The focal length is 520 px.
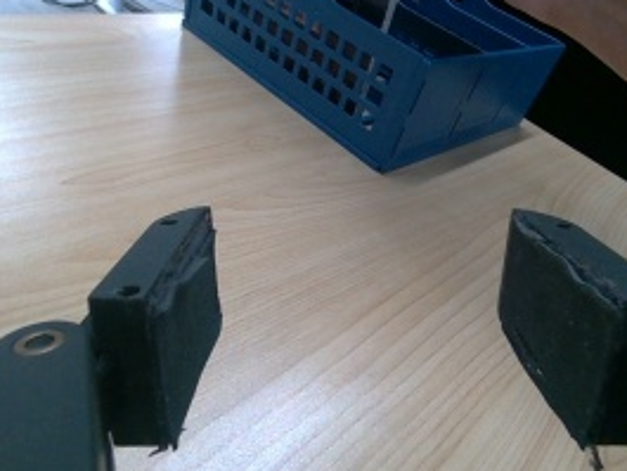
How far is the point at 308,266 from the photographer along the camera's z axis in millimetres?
283

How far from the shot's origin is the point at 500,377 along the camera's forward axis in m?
0.258

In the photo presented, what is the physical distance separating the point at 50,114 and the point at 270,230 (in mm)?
158

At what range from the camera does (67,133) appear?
31.5cm

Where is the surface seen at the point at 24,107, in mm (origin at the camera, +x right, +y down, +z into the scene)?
(-177, -78, 323)

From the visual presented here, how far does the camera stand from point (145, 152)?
1.058 feet

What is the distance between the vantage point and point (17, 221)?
0.252 meters

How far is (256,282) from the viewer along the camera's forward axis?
263 mm

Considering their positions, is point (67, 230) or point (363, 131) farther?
point (363, 131)

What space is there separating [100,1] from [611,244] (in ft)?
6.801

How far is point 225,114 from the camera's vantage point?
0.387 meters

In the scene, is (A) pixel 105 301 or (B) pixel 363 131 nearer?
(A) pixel 105 301

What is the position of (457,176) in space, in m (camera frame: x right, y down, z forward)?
(0.117, -0.048, 0.415)

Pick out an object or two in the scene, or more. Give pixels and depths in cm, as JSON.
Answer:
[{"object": "blue file rack", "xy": [384, 67], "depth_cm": 36.1}]

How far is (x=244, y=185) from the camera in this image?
1.066 ft

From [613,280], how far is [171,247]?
0.231ft

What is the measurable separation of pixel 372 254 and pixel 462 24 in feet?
1.062
